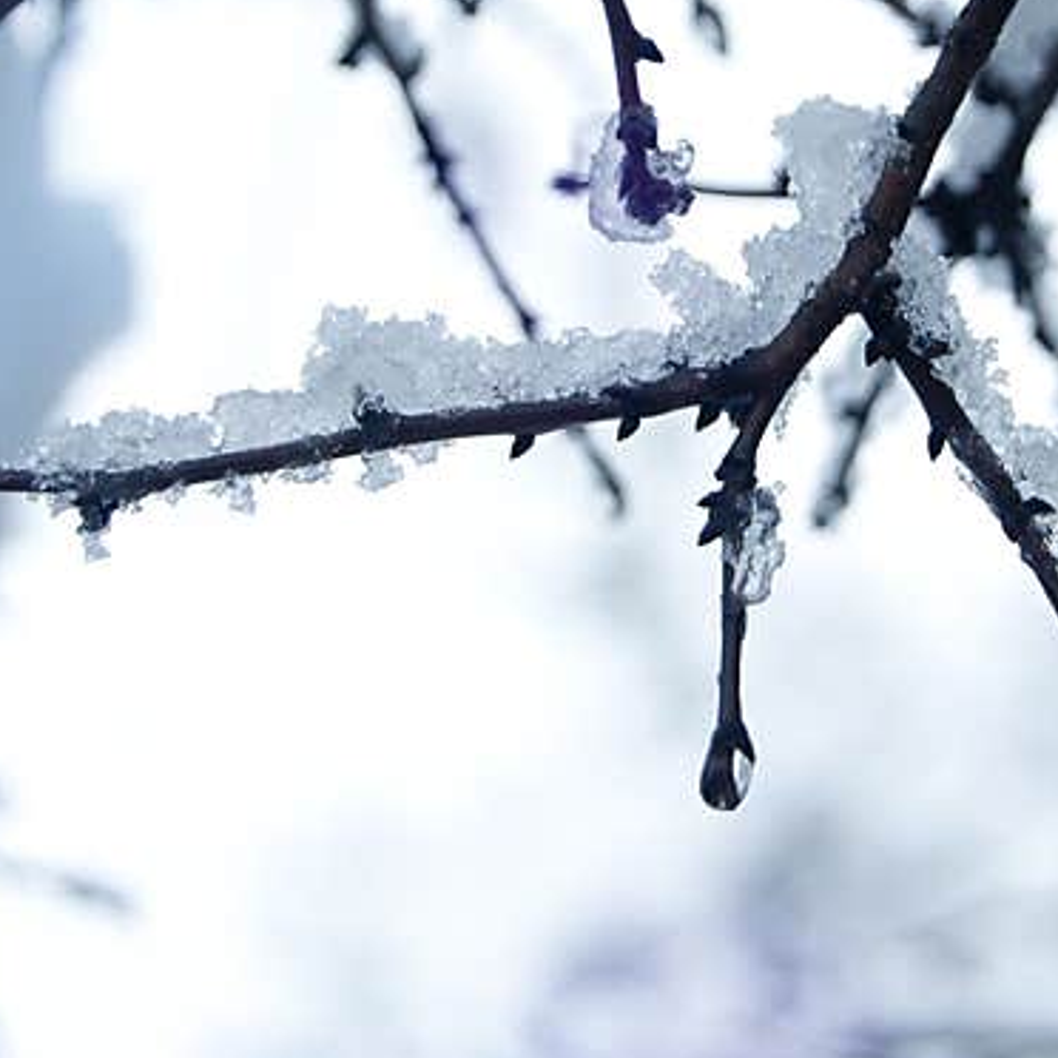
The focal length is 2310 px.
Query: What does the clump of snow at (x=544, y=365) measure lengthwise? Answer in centimetres. Leave out the unit.
Result: 11.1
Query: distance from camera to the clump of snow at (x=544, y=365)? Answer in centimetres. Leave out the unit.
Result: 28.8
